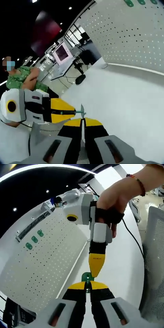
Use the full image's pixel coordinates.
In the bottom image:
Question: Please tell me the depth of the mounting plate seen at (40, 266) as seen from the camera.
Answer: 34.1 cm

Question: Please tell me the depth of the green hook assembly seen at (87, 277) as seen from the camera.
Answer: 12.4 cm

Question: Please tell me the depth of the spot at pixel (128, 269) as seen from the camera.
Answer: 22.9 cm

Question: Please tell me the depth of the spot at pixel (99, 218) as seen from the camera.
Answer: 11.7 cm

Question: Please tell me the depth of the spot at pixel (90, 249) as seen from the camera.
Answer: 12.0 cm

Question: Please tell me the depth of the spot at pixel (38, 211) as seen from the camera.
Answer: 253.7 cm

